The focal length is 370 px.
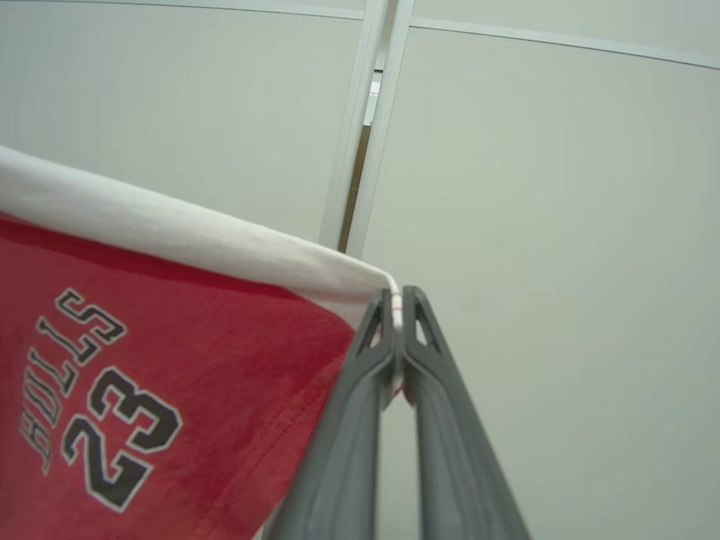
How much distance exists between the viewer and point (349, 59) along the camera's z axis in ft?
2.293

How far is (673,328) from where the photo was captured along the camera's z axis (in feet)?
1.882

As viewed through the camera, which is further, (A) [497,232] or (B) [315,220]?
(B) [315,220]

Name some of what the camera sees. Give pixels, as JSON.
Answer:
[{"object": "white band", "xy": [131, 217]}]

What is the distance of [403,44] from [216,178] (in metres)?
0.436

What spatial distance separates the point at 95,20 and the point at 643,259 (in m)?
1.180

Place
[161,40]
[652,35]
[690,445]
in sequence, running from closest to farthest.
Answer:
[690,445], [652,35], [161,40]

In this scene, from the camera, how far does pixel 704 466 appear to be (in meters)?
0.552

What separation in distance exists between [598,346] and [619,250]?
0.548 ft

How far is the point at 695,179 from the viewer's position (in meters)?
0.582

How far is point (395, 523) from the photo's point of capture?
62.7 centimetres

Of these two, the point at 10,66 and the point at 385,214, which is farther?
the point at 10,66

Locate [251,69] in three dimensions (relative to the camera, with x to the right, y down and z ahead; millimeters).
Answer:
(-209, -391, 732)

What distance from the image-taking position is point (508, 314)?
2.044ft

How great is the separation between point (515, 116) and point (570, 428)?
54.8 cm

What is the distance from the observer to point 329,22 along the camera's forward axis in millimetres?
709

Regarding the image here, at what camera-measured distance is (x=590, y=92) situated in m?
0.621

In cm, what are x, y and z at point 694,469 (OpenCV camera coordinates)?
(54.8, 32.9, 55.4)
